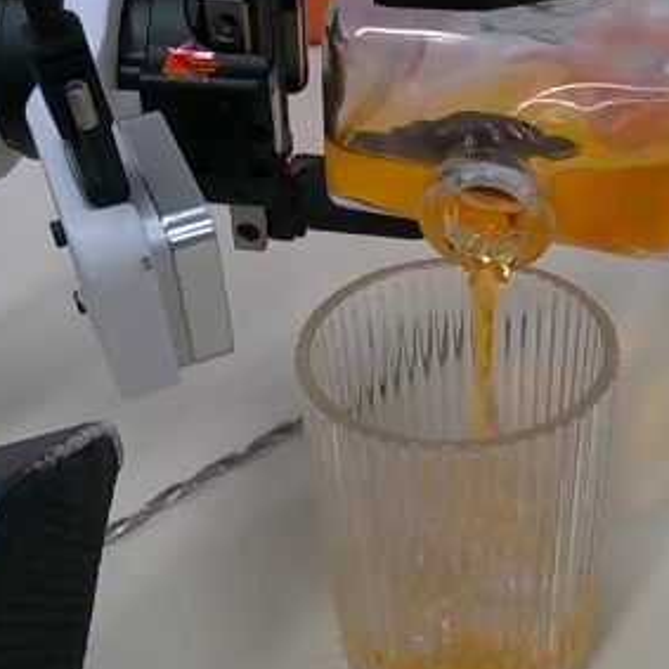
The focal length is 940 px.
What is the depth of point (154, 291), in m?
0.181
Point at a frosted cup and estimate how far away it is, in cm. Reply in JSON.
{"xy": [459, 537], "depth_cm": 18.7}
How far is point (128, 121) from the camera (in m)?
0.189
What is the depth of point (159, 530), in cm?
28.7
